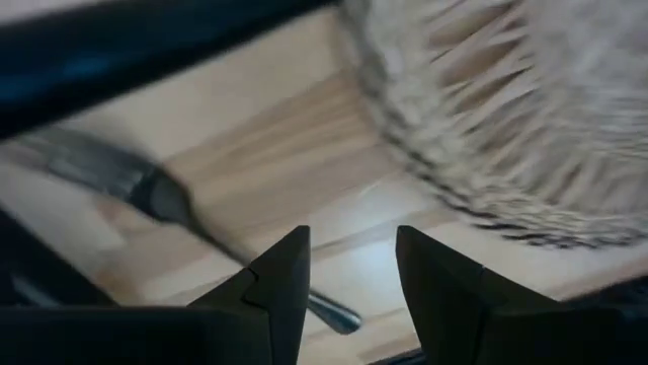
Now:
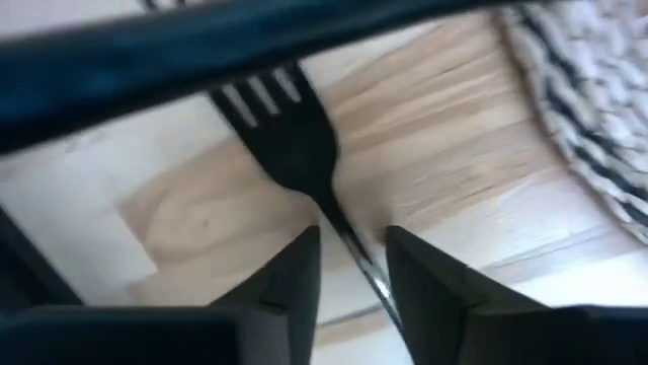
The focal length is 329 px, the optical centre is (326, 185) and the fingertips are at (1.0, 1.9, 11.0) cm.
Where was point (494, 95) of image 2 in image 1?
[356, 129]
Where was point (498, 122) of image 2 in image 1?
[359, 145]
